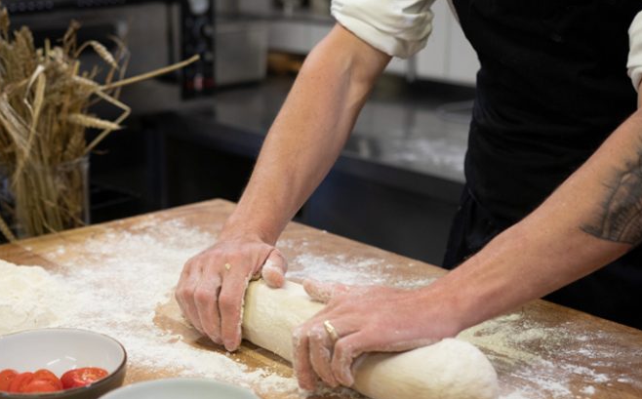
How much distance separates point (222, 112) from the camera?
2.87m

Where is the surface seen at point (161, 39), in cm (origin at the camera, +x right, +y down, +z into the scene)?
(-45, -45, 279)

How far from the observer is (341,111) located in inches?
65.5

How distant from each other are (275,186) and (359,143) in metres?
0.97

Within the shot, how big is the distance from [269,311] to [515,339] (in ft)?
1.06

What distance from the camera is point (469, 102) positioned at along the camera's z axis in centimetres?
296

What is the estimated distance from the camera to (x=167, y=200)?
2.95 meters

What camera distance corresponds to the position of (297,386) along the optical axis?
1183 mm

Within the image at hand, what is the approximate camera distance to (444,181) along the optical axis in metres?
2.17

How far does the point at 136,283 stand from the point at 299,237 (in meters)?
0.34

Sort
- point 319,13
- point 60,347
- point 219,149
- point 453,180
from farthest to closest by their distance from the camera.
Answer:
1. point 319,13
2. point 219,149
3. point 453,180
4. point 60,347

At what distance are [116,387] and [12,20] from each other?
5.16 feet

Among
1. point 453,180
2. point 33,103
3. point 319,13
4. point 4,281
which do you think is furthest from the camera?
point 319,13

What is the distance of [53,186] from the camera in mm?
1814

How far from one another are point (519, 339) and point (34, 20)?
5.30ft

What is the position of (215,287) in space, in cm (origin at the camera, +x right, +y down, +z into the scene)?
(-14, 12, 131)

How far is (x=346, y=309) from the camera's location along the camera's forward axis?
1156 millimetres

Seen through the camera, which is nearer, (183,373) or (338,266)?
(183,373)

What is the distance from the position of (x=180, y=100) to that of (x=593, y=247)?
74.7 inches

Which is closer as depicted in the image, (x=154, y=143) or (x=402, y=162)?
(x=402, y=162)

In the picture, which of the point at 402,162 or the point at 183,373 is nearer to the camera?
the point at 183,373

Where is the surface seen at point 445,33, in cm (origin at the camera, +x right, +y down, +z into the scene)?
(35, -47, 283)

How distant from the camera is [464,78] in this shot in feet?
9.24
